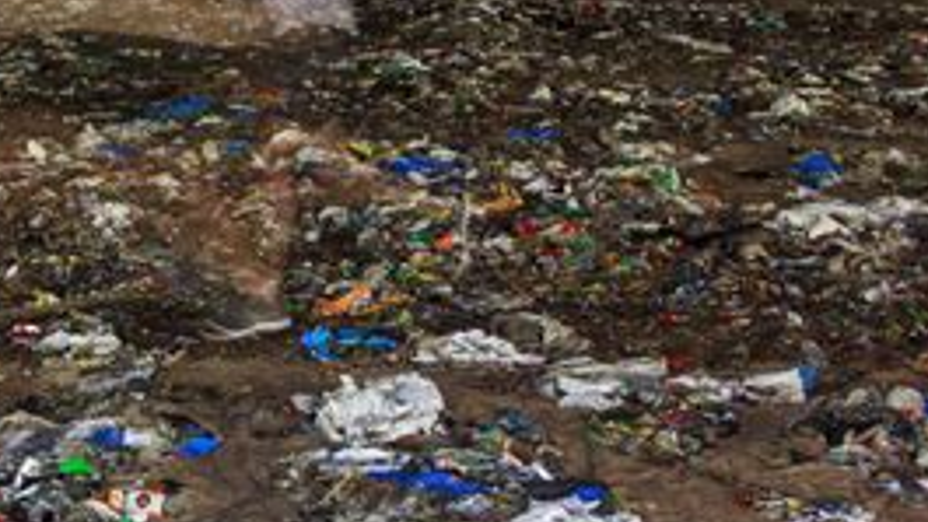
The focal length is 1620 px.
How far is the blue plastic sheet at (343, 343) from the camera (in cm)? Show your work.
Endpoints: (298, 343), (398, 343)
Real span ≈ 37.2 cm
Apparent span = 398 - 298 = 100 px
Depth = focal length * real span / apparent span = 1620 * 37.2 / 100 = 602.6 cm
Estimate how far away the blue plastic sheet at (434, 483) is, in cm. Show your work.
Endpoints: (379, 471), (483, 493)
Real span ≈ 31.7 cm
Apparent span = sqrt((483 - 379)^2 + (493 - 471)^2) = 106 px
Depth = focal length * real span / apparent span = 1620 * 31.7 / 106 = 484.5 cm
